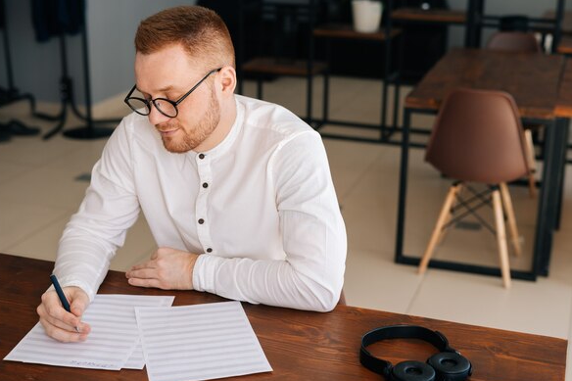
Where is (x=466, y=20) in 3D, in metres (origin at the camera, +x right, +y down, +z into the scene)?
(1.17, -1.11, 5.33)

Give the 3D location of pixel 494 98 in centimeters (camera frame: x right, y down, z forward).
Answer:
(85, -38, 336)

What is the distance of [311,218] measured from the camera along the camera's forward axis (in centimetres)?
179

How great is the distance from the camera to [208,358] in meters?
1.48

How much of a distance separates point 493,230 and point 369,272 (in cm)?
74

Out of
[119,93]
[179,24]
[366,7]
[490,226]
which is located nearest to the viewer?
[179,24]

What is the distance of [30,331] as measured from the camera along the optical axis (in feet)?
5.21

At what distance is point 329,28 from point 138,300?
421cm

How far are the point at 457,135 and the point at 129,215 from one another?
1.82 m

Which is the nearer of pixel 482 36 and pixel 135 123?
pixel 135 123

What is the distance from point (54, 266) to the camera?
1.87 m

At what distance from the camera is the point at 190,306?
5.54 ft

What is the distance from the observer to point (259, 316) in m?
1.65

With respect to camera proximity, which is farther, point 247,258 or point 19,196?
point 19,196

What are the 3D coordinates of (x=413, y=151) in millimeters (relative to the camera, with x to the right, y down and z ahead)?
(864, -265, 5552)

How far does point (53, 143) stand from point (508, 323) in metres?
3.55

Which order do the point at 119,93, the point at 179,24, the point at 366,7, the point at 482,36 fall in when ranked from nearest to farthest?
the point at 179,24, the point at 366,7, the point at 119,93, the point at 482,36

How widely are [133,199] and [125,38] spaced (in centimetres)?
473

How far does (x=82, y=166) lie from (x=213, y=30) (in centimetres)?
353

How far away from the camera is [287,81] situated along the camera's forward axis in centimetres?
763

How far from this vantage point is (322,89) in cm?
731

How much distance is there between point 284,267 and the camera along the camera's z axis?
1760mm
